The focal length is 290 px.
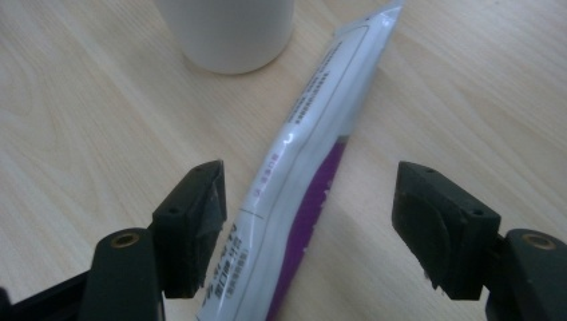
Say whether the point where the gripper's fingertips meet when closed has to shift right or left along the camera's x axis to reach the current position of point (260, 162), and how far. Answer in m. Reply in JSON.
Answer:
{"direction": "left", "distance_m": 0.021}

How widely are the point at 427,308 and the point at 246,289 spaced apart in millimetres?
86

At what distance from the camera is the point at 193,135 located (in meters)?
0.161

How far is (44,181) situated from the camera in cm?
15.6

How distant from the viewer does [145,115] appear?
0.543 feet

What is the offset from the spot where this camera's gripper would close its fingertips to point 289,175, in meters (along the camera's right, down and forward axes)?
(-0.006, 0.000, 0.011)

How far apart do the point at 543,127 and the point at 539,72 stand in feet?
0.116

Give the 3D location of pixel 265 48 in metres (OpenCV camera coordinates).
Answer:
(-0.010, -0.061, 0.160)

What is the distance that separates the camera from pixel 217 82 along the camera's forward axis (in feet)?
0.560

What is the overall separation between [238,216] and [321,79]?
73 mm

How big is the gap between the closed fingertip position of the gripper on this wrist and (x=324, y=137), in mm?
26

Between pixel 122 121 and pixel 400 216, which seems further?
pixel 122 121

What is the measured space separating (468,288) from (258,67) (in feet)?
0.472

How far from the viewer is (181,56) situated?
177 millimetres

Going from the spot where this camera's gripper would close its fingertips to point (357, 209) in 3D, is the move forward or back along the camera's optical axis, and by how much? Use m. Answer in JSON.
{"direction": "forward", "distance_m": 0.035}

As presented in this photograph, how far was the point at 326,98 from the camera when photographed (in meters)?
0.131

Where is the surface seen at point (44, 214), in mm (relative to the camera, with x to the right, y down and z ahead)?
(-124, 28, 150)

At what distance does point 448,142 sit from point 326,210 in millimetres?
77

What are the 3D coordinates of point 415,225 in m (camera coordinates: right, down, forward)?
(0.040, 0.020, 0.087)

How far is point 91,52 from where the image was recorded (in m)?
0.179

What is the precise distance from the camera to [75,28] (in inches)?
7.29

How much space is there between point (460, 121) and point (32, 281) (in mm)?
236

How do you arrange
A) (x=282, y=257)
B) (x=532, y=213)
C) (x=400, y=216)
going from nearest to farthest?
(x=400, y=216), (x=282, y=257), (x=532, y=213)

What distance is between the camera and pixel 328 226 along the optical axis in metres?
0.145

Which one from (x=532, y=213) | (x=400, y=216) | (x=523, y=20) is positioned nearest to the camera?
(x=400, y=216)

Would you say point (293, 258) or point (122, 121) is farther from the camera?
point (122, 121)

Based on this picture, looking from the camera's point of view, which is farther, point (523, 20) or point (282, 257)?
point (523, 20)
